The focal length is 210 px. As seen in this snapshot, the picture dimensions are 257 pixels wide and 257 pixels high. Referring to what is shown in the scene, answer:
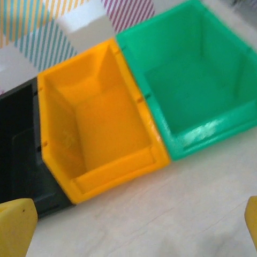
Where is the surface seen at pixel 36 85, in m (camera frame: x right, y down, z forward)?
(-0.126, -0.060, 0.292)

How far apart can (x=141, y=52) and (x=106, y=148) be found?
0.501ft

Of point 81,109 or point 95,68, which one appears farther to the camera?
point 81,109

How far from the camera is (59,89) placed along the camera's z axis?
0.319 meters

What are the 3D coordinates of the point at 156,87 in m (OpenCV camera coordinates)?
(0.043, -0.063, 0.323)

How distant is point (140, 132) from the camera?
29.1cm

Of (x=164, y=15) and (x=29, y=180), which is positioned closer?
(x=164, y=15)

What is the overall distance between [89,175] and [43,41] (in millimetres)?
289

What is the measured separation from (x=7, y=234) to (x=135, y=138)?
0.220m

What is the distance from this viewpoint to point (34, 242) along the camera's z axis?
26.7 centimetres

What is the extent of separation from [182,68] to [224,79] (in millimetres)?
70

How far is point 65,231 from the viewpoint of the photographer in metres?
0.262

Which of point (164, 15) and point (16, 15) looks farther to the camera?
point (16, 15)

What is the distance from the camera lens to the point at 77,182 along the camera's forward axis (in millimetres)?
233

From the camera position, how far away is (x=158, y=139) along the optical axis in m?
0.217

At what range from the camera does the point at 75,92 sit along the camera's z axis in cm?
33.2

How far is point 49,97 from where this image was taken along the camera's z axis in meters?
0.281
